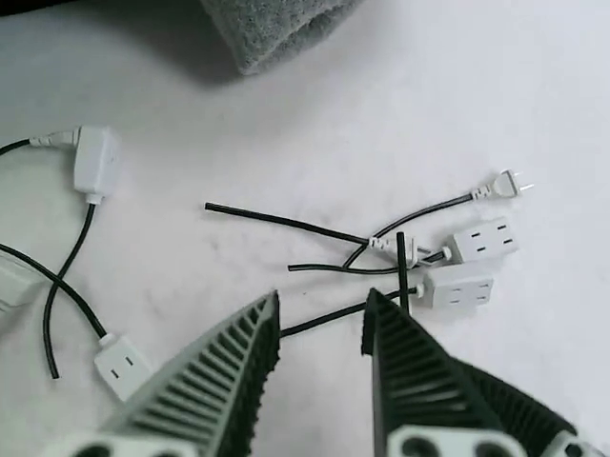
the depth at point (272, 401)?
About 30.4 centimeters
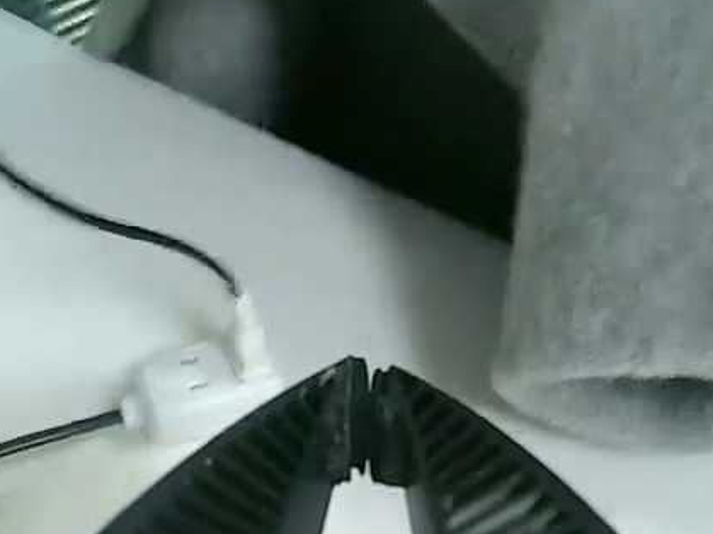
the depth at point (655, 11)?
About 20.7 centimeters
